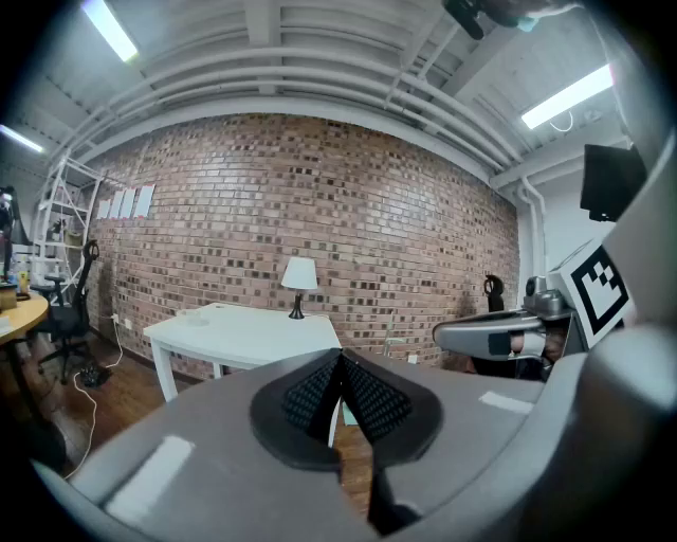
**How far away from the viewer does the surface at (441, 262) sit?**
124.7 cm

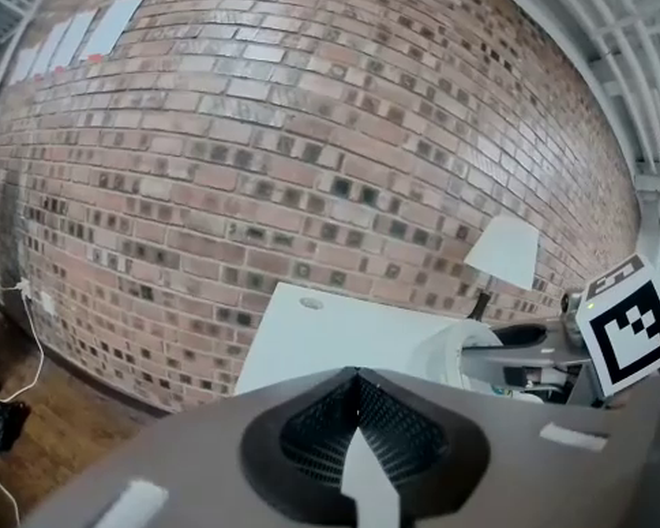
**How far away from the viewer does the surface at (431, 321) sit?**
56.0 cm

